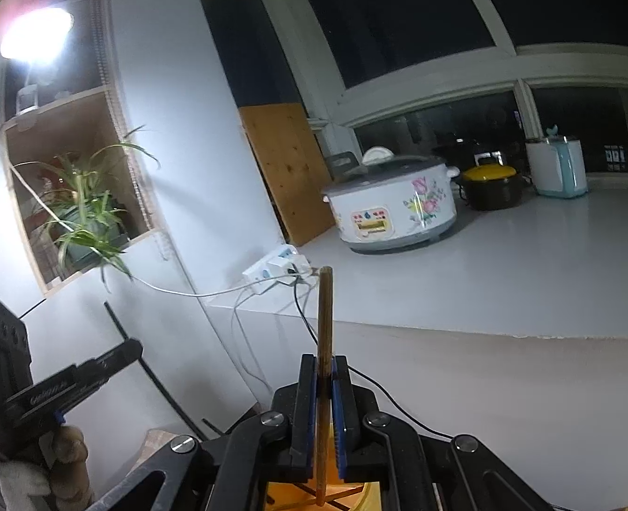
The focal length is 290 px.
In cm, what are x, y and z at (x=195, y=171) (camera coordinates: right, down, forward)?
(-28.1, -20.6, 62.9)

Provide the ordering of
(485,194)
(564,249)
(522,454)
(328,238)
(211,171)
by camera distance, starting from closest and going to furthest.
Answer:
(522,454) < (564,249) < (485,194) < (211,171) < (328,238)

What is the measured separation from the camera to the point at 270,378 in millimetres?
589

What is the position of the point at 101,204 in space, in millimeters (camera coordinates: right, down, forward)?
(-326, -88, 353)

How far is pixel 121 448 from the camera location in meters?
0.422

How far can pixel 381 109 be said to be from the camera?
92.3 centimetres

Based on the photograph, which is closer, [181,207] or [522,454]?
[522,454]

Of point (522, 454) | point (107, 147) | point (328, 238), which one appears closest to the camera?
point (522, 454)

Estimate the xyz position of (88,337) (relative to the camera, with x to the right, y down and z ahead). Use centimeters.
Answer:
(-44.9, 14.7, 42.5)

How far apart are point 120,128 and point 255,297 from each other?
488 mm

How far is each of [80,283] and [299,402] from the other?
569 mm

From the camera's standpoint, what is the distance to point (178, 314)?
1.928ft

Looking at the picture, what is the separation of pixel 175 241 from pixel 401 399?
0.541 meters

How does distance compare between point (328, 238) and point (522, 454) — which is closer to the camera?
point (522, 454)

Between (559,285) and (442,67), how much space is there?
0.810m

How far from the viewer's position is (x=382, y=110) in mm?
924

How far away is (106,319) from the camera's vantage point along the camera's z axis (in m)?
0.460

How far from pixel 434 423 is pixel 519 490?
0.360 m

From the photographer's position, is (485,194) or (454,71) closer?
(485,194)

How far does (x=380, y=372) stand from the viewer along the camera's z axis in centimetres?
35.5

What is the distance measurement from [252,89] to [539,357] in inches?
39.94

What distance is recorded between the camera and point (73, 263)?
0.430 m

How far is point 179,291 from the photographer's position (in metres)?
0.594
